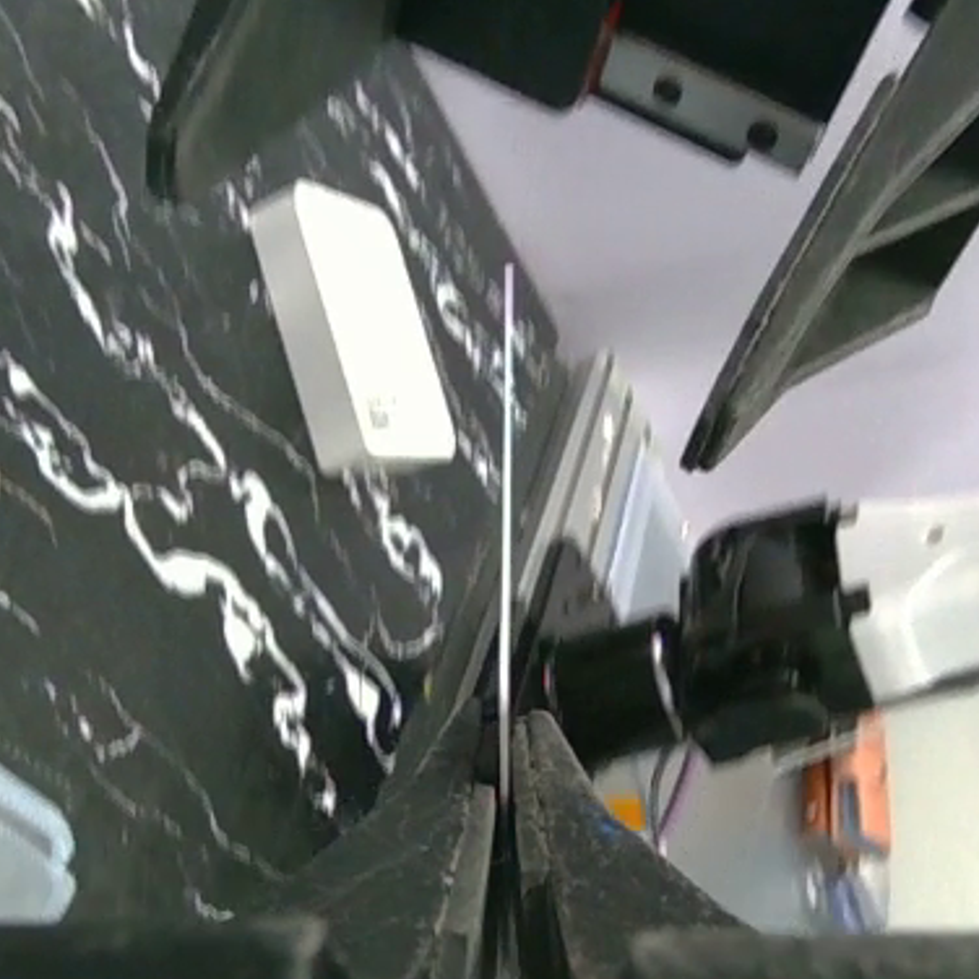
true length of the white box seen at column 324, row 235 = 4.4 inches
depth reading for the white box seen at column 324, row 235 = 16.4 inches
